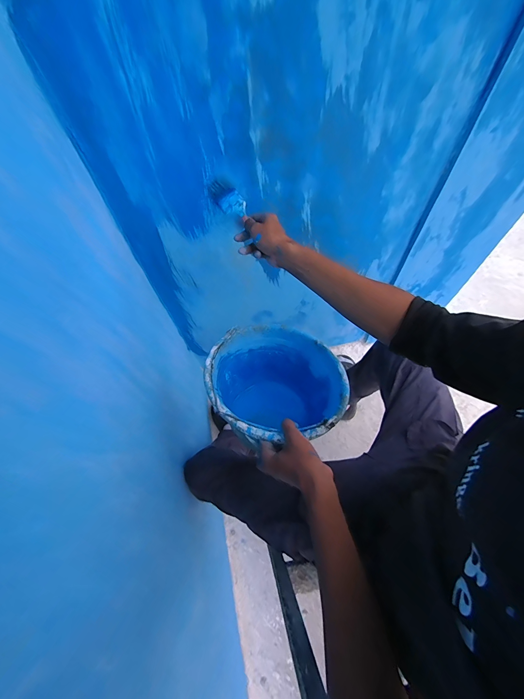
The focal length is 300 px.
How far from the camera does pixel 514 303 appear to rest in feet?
4.83

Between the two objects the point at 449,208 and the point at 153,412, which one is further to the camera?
the point at 449,208

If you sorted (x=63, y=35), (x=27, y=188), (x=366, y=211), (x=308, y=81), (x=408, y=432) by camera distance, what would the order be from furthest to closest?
(x=366, y=211) → (x=408, y=432) → (x=308, y=81) → (x=63, y=35) → (x=27, y=188)

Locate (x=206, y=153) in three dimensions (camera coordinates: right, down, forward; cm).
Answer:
(-9.7, -34.7, 53.7)

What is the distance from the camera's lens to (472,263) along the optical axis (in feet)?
3.20

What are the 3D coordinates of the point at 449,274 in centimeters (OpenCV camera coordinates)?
(61.6, -24.6, 99.6)

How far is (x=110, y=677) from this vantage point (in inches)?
11.37

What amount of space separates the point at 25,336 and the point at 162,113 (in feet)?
1.35

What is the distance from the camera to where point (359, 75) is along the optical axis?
482 mm

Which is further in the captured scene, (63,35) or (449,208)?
(449,208)

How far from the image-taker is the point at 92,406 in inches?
14.40

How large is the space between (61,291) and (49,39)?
33.0 centimetres

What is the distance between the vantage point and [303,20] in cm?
41.6

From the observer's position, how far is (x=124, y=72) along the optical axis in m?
0.43

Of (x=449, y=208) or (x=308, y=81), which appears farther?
(x=449, y=208)

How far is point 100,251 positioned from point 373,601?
60.3 cm

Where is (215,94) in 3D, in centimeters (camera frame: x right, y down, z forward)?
(-7.1, -39.2, 46.7)

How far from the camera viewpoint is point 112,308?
49.4 cm

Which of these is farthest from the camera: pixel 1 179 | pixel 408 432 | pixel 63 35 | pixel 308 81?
pixel 408 432

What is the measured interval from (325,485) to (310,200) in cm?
56.8

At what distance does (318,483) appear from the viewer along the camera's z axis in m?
0.39

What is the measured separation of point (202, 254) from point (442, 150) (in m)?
0.56

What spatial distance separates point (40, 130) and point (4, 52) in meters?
0.08
